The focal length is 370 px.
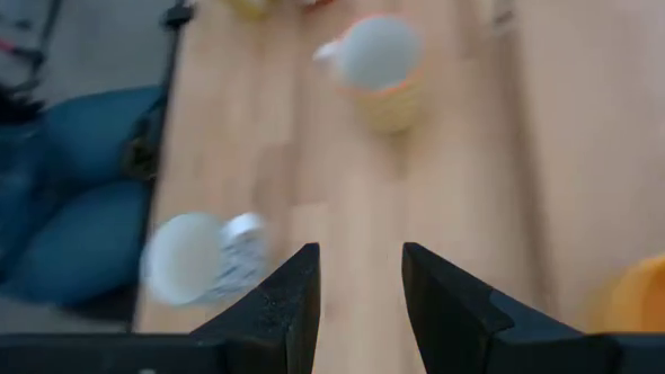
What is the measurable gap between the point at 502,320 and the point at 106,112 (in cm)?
63.8

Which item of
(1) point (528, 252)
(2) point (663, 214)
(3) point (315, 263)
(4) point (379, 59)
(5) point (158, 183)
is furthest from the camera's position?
(5) point (158, 183)

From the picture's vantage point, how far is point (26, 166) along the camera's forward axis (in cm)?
54.2

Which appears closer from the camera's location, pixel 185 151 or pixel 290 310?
pixel 290 310

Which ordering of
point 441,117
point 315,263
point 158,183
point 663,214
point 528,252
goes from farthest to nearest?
point 158,183 > point 441,117 > point 528,252 > point 663,214 > point 315,263

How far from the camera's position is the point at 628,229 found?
0.925 ft

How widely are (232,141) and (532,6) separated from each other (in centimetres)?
36.7

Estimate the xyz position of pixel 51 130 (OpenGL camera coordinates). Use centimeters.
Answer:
(-44.1, 8.9, -56.7)

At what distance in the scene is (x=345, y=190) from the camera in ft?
1.35

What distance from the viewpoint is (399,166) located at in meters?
0.40

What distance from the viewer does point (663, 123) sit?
297 millimetres

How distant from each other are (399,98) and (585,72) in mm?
168

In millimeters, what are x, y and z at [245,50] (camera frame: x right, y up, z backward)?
(-124, 194, -520)

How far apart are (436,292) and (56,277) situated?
25.48 inches

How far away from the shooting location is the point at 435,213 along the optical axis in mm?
375

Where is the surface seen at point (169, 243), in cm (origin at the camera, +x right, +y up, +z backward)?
(-14.9, -5.2, -33.3)

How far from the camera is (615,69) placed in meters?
0.32

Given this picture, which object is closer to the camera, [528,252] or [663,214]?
[663,214]

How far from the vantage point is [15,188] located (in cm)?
54.3

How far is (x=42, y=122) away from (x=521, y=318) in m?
0.73

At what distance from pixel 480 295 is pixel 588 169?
0.30 meters

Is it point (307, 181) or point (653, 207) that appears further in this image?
point (307, 181)

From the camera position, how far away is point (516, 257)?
0.34 metres
